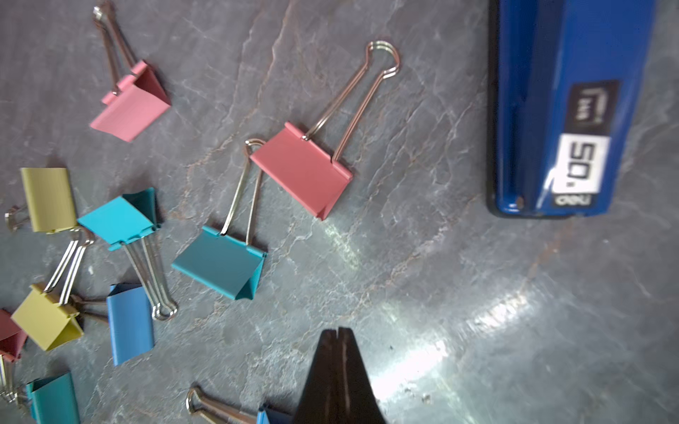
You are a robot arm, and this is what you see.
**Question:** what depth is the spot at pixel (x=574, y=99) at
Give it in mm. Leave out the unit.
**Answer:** 80

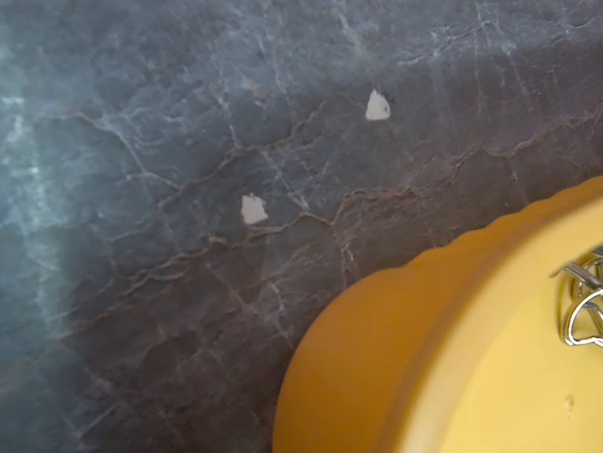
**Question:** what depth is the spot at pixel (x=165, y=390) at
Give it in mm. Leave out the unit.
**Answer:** 94

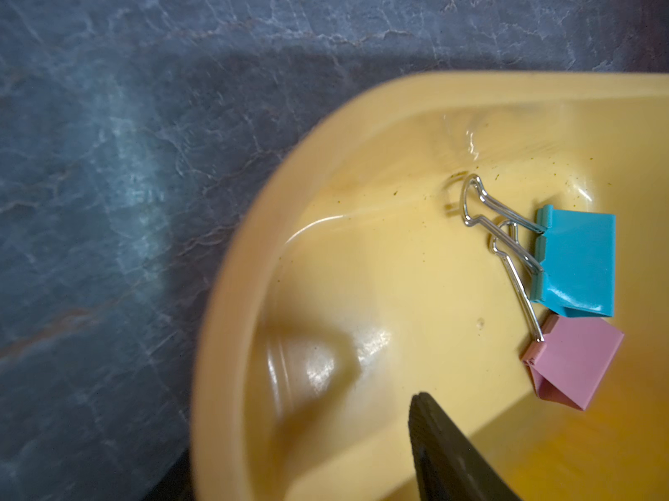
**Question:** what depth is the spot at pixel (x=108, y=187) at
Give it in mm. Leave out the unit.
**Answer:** 80

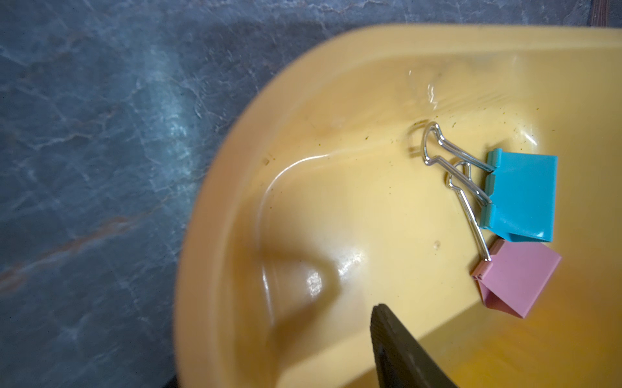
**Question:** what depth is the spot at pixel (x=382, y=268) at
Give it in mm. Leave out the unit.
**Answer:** 121

